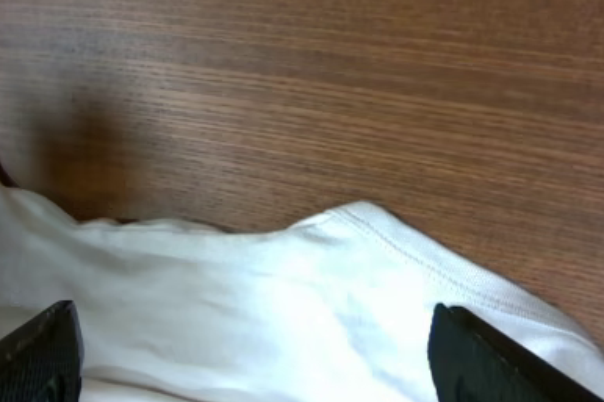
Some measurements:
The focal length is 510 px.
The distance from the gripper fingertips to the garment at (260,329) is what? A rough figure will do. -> About 5 in.
